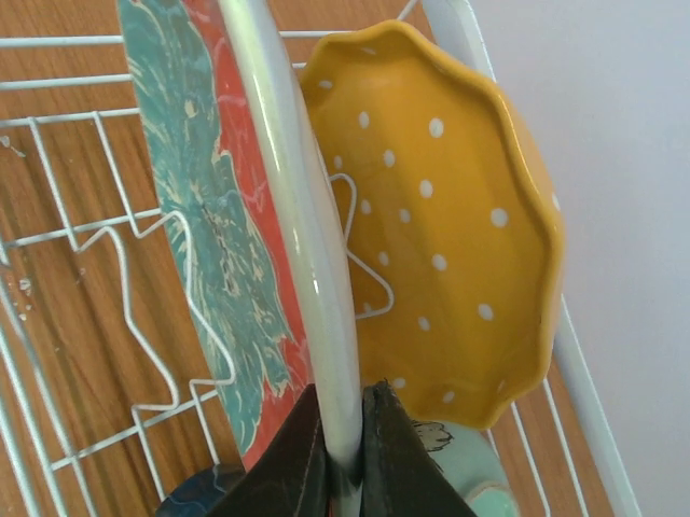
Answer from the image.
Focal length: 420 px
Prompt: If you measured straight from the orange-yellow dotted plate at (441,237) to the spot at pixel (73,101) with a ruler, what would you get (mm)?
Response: 229 mm.

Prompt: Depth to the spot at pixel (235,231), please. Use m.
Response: 0.170 m.

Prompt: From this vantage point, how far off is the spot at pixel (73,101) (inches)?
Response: 9.8 in.

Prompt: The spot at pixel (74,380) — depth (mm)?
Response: 228 mm.

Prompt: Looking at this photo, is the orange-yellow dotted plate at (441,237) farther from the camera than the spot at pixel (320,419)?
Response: Yes.

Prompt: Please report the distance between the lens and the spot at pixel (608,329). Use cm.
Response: 38.3 cm.

